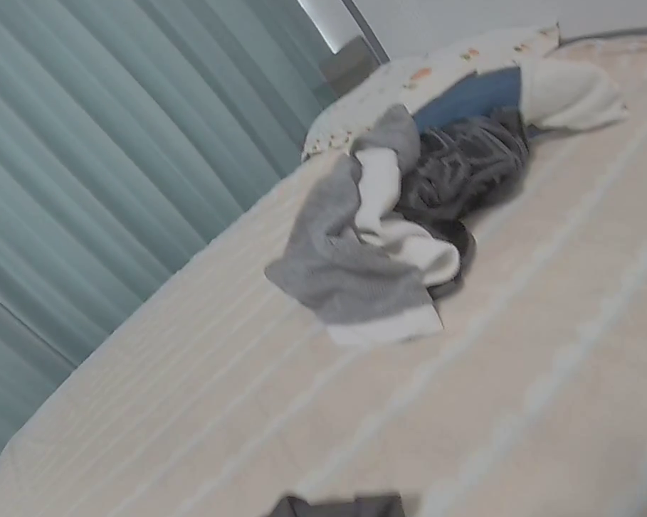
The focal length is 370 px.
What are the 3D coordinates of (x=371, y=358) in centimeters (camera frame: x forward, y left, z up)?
(29.6, -4.0, -8.1)

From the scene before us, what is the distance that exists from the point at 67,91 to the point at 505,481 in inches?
65.40

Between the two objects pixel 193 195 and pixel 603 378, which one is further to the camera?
pixel 193 195

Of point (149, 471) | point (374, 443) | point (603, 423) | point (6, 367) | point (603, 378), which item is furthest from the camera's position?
point (6, 367)

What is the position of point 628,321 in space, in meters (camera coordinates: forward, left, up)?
(0.192, -0.190, -0.027)

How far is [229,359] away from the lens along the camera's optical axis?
43.6 cm

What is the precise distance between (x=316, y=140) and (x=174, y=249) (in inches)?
28.58

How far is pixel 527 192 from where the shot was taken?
37.3 centimetres

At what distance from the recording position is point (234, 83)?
144.5 cm

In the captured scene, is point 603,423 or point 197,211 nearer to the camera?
point 603,423

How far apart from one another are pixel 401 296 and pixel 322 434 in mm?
124

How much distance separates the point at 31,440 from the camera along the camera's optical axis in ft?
2.525

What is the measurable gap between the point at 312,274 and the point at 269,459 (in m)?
0.168

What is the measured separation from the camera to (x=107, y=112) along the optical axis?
1272 millimetres

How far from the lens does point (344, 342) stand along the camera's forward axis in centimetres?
33.2

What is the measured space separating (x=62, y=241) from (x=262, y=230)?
0.977 m

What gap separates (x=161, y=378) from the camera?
0.518 meters

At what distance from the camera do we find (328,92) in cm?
160.3

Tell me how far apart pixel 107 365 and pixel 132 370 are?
234mm

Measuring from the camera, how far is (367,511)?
0.146 m

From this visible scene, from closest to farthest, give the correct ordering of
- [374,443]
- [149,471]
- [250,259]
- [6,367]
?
[374,443]
[149,471]
[250,259]
[6,367]

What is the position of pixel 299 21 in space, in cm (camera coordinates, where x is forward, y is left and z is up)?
(149.8, 8.5, 101.0)

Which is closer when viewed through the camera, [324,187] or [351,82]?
[324,187]
